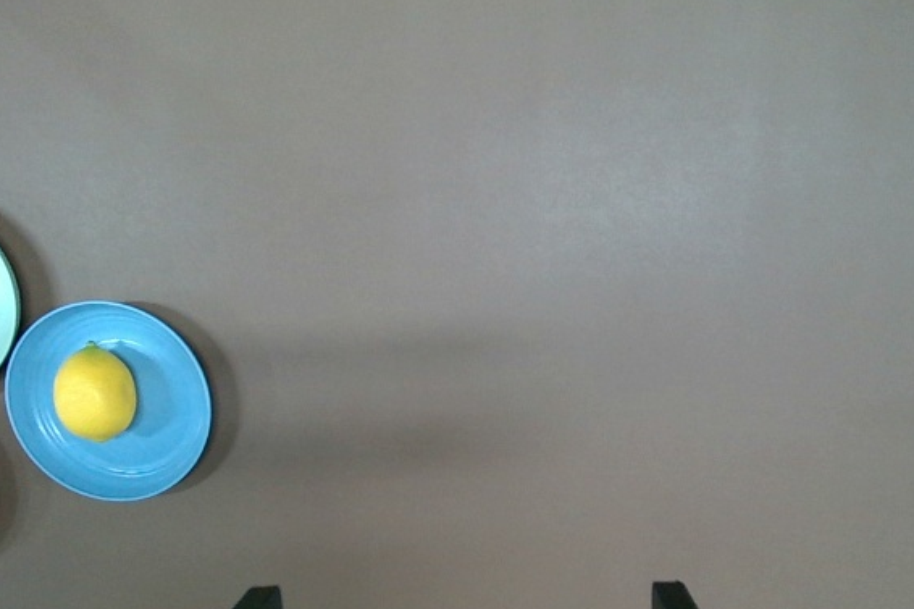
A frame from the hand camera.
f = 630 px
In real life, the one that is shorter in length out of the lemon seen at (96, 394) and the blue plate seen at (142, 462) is the lemon.
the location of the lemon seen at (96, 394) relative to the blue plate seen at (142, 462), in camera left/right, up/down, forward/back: 0.7 centimeters left, 7.1 centimeters up and 6.1 centimeters back
